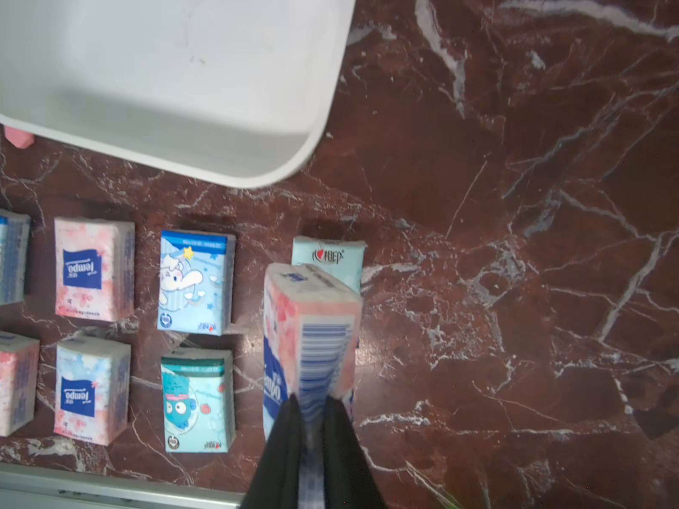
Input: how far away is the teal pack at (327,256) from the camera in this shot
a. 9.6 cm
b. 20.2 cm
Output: b
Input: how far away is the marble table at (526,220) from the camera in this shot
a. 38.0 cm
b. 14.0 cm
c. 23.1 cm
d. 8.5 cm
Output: c
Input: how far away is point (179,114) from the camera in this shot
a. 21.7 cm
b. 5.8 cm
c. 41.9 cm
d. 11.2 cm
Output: a
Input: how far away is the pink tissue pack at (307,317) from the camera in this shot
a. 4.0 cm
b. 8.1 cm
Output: b
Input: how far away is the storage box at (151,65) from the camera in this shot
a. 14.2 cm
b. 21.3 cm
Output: b
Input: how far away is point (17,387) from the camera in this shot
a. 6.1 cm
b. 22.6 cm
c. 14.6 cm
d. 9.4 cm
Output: b
